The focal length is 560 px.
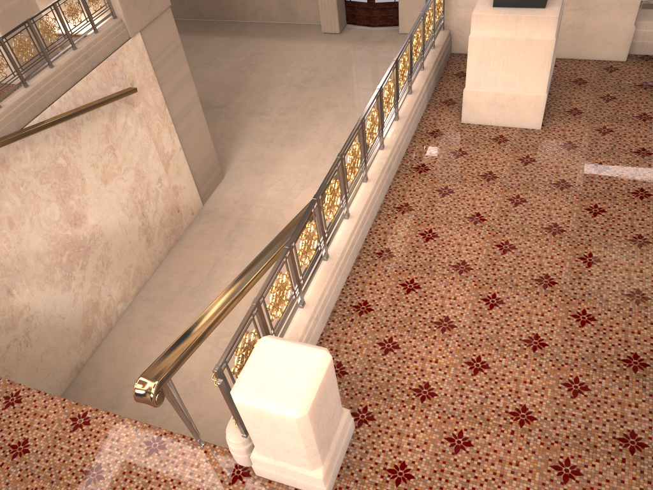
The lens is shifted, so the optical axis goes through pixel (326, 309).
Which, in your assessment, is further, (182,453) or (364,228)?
(364,228)

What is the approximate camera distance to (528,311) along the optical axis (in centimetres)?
368

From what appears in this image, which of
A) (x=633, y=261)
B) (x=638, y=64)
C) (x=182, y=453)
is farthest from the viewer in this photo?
(x=638, y=64)

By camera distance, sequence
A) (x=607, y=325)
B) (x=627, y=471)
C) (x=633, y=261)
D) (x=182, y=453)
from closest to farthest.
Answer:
(x=627, y=471) → (x=182, y=453) → (x=607, y=325) → (x=633, y=261)

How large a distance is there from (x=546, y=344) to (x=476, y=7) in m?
2.86

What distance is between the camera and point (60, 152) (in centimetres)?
667

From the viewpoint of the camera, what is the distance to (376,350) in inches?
143

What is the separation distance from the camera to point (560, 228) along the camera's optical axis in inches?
163

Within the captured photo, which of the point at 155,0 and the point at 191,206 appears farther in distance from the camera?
the point at 191,206

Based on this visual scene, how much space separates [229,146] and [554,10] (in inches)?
297

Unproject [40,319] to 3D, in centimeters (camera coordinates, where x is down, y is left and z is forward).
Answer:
(12, 350, 688)

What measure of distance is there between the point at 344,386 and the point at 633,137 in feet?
11.1

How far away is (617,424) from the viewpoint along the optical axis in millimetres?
3102

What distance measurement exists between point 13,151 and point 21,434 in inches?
152

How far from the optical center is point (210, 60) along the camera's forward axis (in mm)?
13429

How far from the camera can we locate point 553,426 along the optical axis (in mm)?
3140

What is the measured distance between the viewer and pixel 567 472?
2962 millimetres

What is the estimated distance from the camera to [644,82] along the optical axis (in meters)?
5.25

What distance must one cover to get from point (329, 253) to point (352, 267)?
1.02 feet

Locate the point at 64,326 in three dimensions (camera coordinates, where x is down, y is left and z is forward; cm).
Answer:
(23, 339, 728)

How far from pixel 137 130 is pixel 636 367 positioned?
22.8 ft

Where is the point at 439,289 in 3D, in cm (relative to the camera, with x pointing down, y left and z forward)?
(-14, -78, 390)
